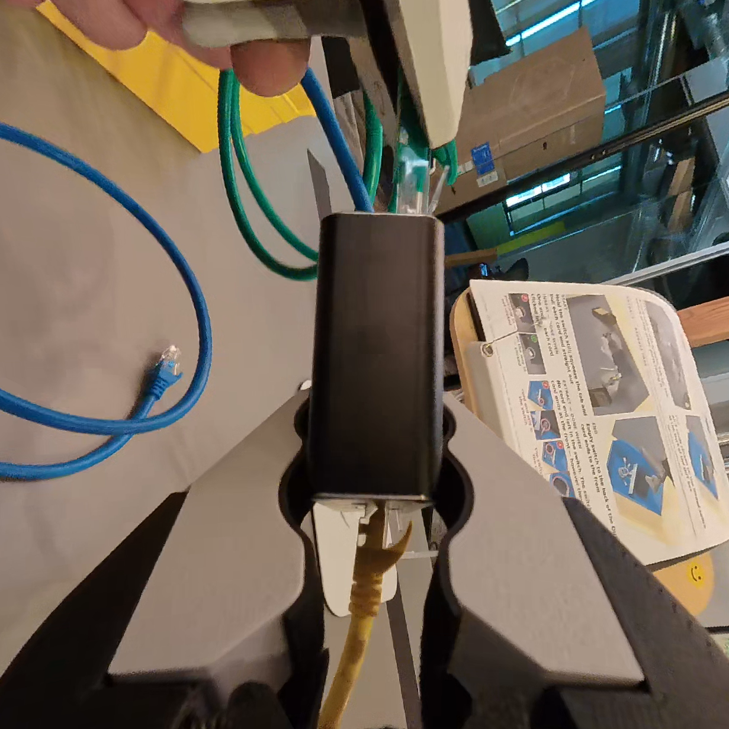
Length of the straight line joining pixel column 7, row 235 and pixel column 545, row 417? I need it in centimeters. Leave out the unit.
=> 39.9
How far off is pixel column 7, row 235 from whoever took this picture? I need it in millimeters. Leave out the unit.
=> 252
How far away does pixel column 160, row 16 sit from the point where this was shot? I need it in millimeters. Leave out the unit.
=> 144
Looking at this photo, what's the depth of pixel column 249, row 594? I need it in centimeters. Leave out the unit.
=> 6.8
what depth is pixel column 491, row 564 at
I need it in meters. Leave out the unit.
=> 0.073
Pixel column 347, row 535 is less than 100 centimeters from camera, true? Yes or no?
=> yes
